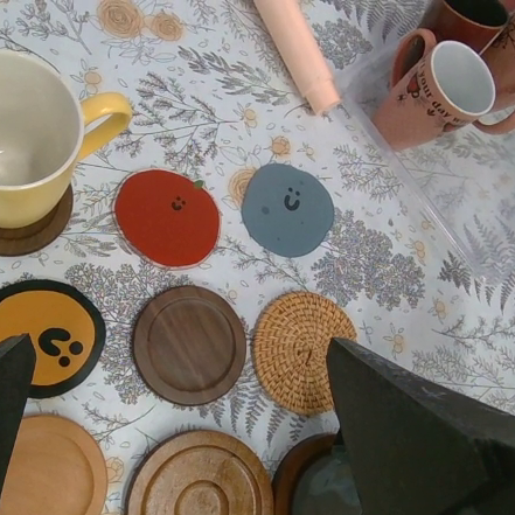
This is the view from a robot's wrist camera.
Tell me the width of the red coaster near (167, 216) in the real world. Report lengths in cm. 8.5 cm.
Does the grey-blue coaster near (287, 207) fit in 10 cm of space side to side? Yes.
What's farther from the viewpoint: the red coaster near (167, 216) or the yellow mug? The red coaster.
